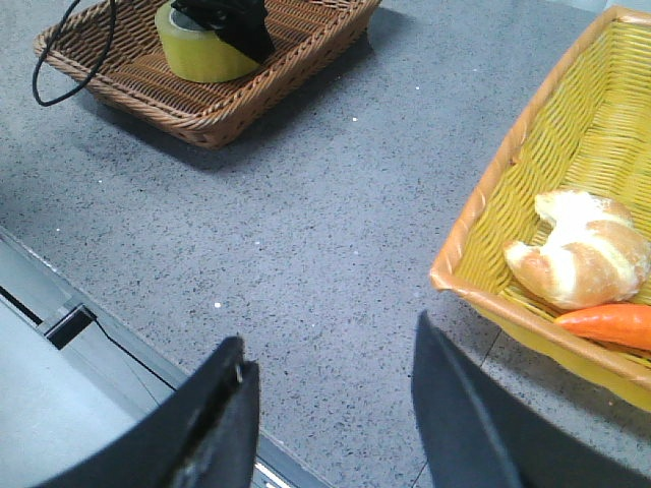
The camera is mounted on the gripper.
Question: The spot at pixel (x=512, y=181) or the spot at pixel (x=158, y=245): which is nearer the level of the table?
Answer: It's the spot at pixel (x=158, y=245).

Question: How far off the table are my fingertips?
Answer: The drop is 8.1 inches.

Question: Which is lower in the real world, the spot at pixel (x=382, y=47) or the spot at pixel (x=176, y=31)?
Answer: It's the spot at pixel (x=382, y=47).

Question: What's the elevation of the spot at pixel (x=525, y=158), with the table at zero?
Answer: Its height is 1.9 inches.

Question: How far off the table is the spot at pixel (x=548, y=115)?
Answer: It's 2.0 inches up.

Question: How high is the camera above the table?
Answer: It's 12.4 inches up.

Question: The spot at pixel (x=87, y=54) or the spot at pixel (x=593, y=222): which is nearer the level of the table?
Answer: It's the spot at pixel (x=87, y=54).

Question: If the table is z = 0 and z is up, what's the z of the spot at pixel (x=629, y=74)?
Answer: It's 1.1 inches up.

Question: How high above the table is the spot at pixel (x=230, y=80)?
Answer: Its height is 0.7 inches.

